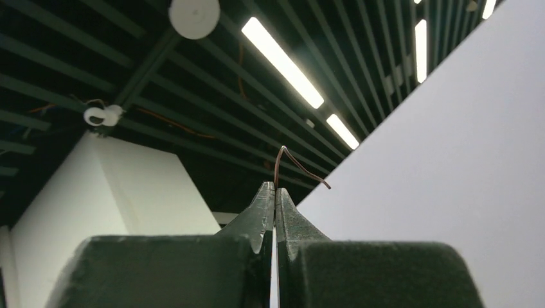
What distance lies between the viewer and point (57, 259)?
1.214 metres

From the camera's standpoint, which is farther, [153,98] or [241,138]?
[241,138]

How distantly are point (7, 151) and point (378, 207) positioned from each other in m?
1.558

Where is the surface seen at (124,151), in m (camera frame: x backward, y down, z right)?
(-1.459, -0.030, -0.810)

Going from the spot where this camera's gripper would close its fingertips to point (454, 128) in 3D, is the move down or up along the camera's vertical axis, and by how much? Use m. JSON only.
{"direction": "up", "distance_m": 0.075}

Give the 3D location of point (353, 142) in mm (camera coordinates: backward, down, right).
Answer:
(-3532, -187, 964)

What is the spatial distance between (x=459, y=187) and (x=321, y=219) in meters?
0.276

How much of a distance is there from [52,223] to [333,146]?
8.765ft

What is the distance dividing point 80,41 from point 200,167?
1195mm

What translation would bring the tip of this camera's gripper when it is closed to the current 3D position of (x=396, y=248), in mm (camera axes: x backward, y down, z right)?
(115, -7, 15)

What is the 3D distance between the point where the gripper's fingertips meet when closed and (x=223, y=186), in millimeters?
2411

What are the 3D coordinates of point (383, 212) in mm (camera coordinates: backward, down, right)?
(-559, 113, 214)

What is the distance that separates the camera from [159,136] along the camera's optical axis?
165.7cm

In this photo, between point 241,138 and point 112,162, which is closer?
point 112,162

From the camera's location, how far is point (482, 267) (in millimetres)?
469

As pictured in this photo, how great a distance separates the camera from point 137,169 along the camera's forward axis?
142.2 centimetres

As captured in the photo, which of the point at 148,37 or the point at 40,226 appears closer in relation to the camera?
the point at 148,37

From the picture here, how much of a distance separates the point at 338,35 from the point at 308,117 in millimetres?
785

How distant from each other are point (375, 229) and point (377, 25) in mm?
2197

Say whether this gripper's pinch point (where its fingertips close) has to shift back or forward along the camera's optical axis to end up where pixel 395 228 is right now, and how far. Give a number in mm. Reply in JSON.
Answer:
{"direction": "forward", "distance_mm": 394}

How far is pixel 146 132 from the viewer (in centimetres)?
156.9

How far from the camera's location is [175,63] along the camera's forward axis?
58.11 inches

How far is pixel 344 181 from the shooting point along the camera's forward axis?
2.000 feet

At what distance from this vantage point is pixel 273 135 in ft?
8.153

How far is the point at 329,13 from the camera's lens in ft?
6.154

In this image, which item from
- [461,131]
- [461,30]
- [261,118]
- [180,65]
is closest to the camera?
[461,131]

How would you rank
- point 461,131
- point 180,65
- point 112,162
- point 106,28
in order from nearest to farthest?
1. point 461,131
2. point 106,28
3. point 112,162
4. point 180,65
